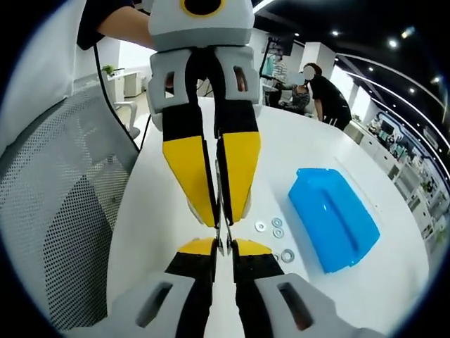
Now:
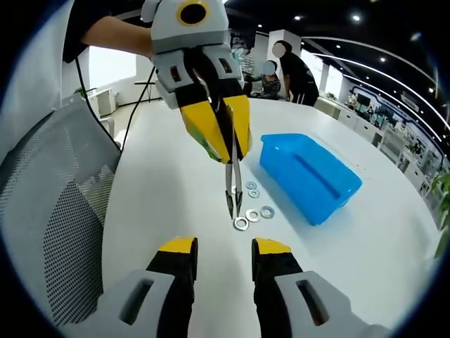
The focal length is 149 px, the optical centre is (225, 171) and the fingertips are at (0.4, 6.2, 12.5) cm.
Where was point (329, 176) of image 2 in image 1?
[351, 222]
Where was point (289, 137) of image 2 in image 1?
[322, 173]
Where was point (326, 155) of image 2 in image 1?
[353, 198]
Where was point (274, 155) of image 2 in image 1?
[304, 190]
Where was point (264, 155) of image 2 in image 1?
[294, 189]
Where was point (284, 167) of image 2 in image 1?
[311, 206]
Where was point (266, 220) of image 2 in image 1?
[285, 264]
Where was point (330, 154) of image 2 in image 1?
[357, 197]
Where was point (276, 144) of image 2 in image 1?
[309, 177]
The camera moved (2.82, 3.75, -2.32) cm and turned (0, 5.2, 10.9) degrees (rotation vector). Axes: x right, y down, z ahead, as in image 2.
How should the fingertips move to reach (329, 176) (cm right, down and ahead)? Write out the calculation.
Same point in image 1: (351, 222)
Lens distortion: too large to triangulate
Depth ≈ 23.1 cm
Right of the camera ≈ 19.5 cm
Down from the camera ≈ 0.9 cm
Offset = (right, down, depth) - fingertips = (19.5, 0.9, 23.1) - (0.4, 6.2, 12.5) = (19.1, -5.3, 10.6) cm
Is that point where the fingertips would close? no
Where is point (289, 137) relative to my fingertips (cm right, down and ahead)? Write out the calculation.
Same point in image 1: (322, 173)
Lens distortion: large, but it has little effect on this depth
Corrected for the turn = (322, 173) rotated by (0, -5.2, -10.9) degrees = (303, 157)
Disparity in y = 157 - 137 = 20 px
Pixels from centre = 157 - 171 = -14 px
Depth = (focal length · move down - pixels from centre · move ahead) / disparity = (149 · 3.75 - (-14) · (-2.32)) / 20 = (558.75 - 32.48) / 20 = 526.27 / 20 = 26.3 cm
Right of the camera ≈ 12.2 cm
Down from the camera ≈ -6.6 cm
Offset = (right, down, depth) - fingertips = (12.2, -6.6, 26.3) - (0.4, 6.2, 12.5) = (11.8, -12.8, 13.8) cm
Is that point where the fingertips would close? no
